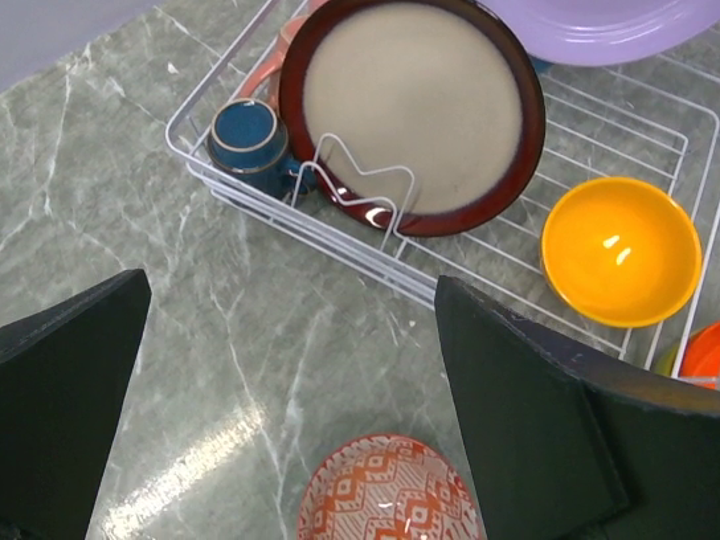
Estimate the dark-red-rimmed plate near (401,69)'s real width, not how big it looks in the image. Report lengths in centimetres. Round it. Roughly 18 centimetres.
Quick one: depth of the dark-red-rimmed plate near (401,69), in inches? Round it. Roughly 15 inches.
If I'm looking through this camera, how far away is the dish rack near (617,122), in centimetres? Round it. Roughly 52 centimetres.
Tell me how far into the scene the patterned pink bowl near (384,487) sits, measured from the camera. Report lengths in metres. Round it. Roughly 0.38 metres.
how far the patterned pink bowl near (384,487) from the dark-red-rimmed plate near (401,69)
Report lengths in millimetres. Roughly 306 millimetres.
